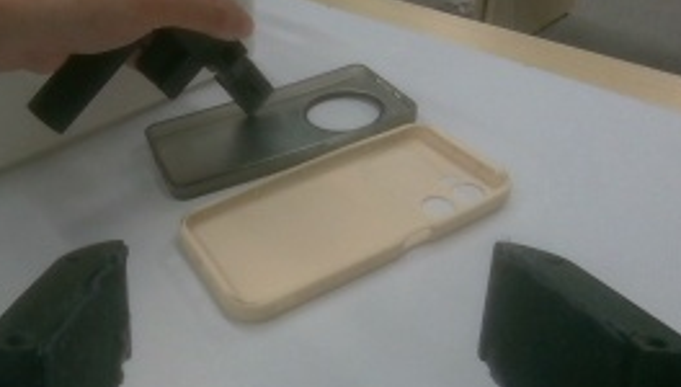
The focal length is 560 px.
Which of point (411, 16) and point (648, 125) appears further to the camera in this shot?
point (411, 16)

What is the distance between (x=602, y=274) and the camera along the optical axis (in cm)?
27.6

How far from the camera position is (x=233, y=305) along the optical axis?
24.8cm

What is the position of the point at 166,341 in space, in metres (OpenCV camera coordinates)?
(-0.077, 0.066, 0.237)

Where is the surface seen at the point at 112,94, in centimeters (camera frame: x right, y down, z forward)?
(-15.4, -6.7, 36.5)

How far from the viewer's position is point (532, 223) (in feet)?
1.000

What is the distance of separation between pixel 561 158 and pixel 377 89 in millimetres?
131

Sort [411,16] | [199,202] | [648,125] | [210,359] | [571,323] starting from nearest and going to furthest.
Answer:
1. [571,323]
2. [210,359]
3. [199,202]
4. [648,125]
5. [411,16]

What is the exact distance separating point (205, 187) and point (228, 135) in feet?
0.189

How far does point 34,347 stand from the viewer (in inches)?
2.35

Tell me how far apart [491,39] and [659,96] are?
14.4cm

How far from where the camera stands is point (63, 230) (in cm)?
29.4

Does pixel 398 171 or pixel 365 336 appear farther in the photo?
pixel 398 171

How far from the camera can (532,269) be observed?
0.301ft

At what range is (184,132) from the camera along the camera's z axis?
368mm

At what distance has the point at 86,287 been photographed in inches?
2.97

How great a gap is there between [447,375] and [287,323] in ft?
0.232

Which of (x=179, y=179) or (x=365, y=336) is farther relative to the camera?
(x=179, y=179)

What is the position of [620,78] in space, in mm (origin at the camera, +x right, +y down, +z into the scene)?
(211, -86, 472)

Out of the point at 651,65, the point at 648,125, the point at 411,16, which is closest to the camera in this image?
the point at 648,125

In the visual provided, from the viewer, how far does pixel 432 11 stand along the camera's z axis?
0.587m

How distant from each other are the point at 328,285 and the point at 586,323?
0.624 ft

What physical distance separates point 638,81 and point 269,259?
1.123ft
